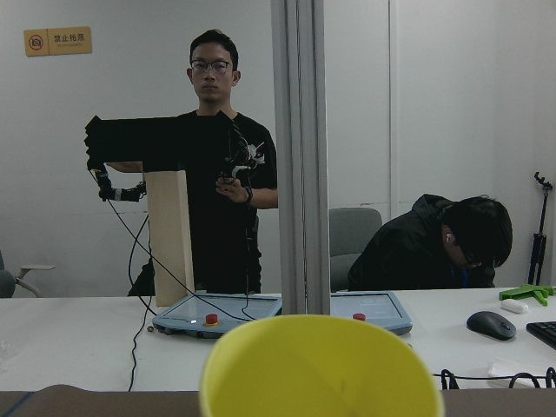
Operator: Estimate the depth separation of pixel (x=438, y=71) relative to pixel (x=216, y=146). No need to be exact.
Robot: Estimated 1175 millimeters.
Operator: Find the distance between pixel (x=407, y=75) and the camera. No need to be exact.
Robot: 2310 millimeters, roughly.
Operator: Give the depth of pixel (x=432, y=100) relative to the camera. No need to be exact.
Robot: Approximately 2324 millimeters.
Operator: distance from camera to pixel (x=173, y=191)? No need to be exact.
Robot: Somewhere near 1150 millimeters.
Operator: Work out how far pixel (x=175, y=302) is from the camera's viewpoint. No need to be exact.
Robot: It's roughly 1122 millimeters from the lens.
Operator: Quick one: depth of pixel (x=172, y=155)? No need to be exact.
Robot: That's 1131 millimeters.
